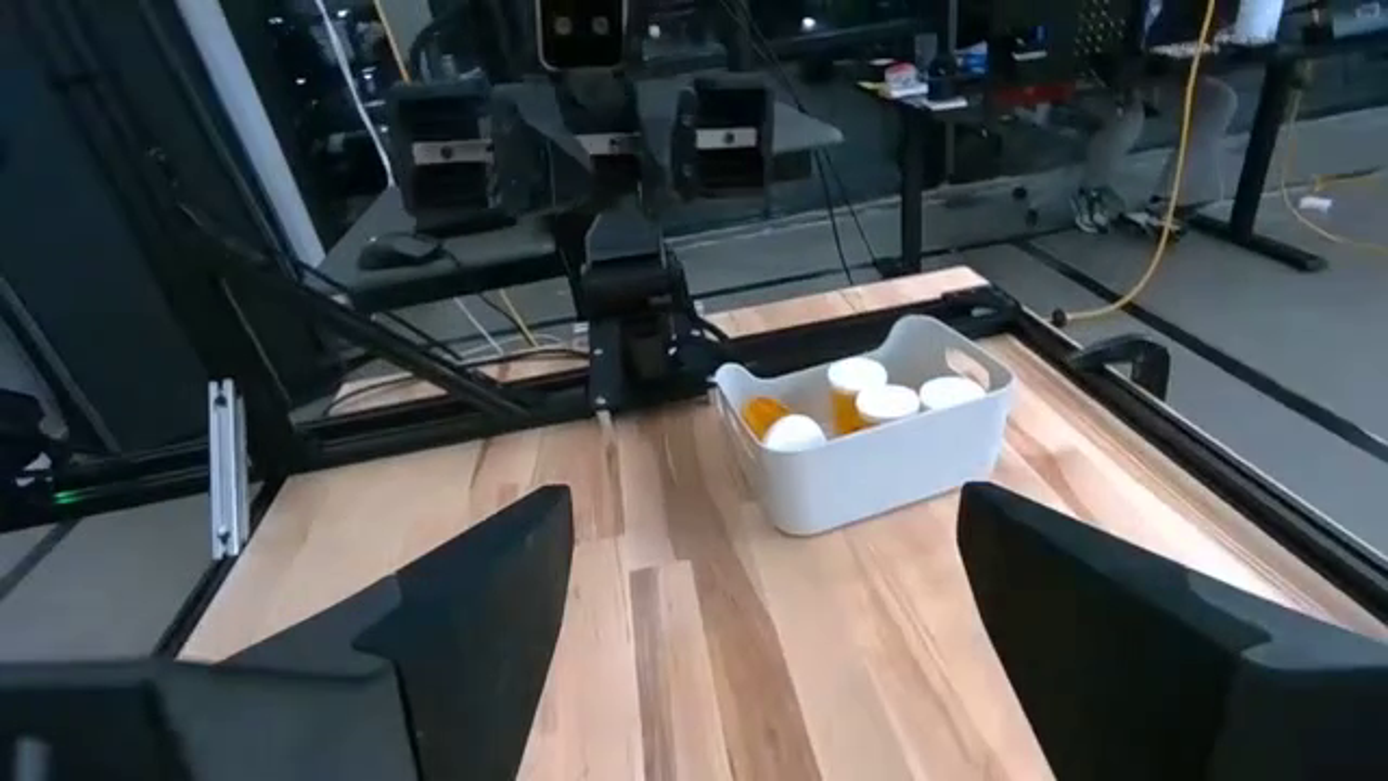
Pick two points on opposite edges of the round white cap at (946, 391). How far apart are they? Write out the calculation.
True size ≈ 4.2 cm
Opposite edges: (919, 398), (976, 384)
Size in the image = √((976 - 919)² + (398 - 384)²) = 59 px
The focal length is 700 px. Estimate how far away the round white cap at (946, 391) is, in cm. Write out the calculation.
Depth = focal length · true size / size in the image = 700 · 4.2 / 59 = 49.8 cm
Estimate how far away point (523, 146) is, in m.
0.336
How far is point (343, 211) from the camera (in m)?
3.400
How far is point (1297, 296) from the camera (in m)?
2.354
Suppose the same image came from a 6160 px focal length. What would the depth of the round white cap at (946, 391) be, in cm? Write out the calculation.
Depth = focal length · true size / size in the image = 6160 · 4.2 / 59 = 438.5 cm
